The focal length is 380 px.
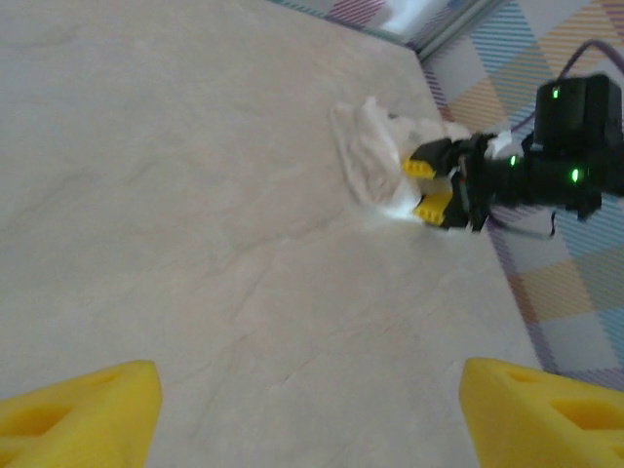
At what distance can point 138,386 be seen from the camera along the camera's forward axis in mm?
83

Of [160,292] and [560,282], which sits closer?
[160,292]

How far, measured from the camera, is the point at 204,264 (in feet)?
1.083

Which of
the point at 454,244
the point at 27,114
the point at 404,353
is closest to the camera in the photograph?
the point at 27,114

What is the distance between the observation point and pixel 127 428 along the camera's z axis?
7.8 centimetres

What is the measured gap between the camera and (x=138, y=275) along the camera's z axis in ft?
0.972

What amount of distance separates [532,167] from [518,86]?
13.88 inches

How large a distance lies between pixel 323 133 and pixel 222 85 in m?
0.135

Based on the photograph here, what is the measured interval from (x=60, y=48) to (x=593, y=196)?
19.54 inches

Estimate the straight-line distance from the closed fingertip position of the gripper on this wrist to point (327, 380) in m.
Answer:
0.285

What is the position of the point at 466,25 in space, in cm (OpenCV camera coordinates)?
(29.1, -38.1, 69.0)

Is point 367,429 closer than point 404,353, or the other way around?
point 367,429

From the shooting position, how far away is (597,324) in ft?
1.929

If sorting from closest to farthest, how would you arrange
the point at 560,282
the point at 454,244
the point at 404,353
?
the point at 404,353 < the point at 454,244 < the point at 560,282

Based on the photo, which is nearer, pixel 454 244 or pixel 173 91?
pixel 173 91

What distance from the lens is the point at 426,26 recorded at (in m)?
0.709

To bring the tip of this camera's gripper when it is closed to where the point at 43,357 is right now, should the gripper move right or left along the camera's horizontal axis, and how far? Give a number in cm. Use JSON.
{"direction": "left", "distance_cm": 17.1}

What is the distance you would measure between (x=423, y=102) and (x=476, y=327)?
1.263 feet

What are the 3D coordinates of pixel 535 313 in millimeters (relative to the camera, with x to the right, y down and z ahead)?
(395, 135, 654)

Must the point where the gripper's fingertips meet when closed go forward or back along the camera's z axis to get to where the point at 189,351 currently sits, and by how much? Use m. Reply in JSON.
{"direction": "forward", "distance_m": 0.205}

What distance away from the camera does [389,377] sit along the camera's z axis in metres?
0.403

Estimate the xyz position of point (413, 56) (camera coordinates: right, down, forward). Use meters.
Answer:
(0.200, -0.334, 0.709)

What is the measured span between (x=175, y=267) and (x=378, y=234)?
0.255 m

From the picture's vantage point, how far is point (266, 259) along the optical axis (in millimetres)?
368

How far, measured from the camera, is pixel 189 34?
41.4 centimetres

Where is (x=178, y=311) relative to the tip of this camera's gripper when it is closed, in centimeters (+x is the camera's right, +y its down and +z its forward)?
(-10.2, 2.5, 21.1)

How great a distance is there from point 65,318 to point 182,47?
295mm
